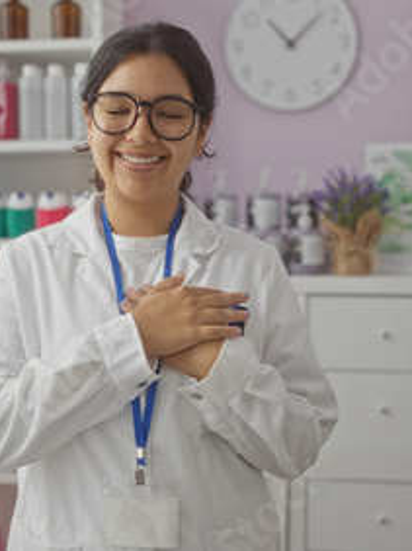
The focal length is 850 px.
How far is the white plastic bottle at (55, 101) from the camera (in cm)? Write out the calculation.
Edge pixels: (56, 63), (56, 139)
True span ≈ 22.6 cm
Span in the image = 139 - 63 = 76 px
Depth = focal length · true span / span in the image = 850 · 22.6 / 76 = 252.8 cm
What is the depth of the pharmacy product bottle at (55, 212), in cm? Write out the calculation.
Edge pixels: (44, 191), (44, 227)
True span ≈ 10.4 cm
Span in the image = 227 - 191 = 36 px
Depth = focal length · true span / span in the image = 850 · 10.4 / 36 = 245.6 cm
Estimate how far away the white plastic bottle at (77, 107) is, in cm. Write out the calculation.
Edge pixels: (79, 62), (77, 141)
True span ≈ 23.4 cm
Span in the image = √((79 - 77)² + (141 - 62)²) = 79 px
Depth = focal length · true span / span in the image = 850 · 23.4 / 79 = 251.8 cm
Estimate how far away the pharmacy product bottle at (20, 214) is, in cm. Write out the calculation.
Edge pixels: (16, 191), (16, 237)
True span ≈ 13.7 cm
Span in the image = 237 - 191 = 46 px
Depth = focal length · true span / span in the image = 850 · 13.7 / 46 = 253.2 cm
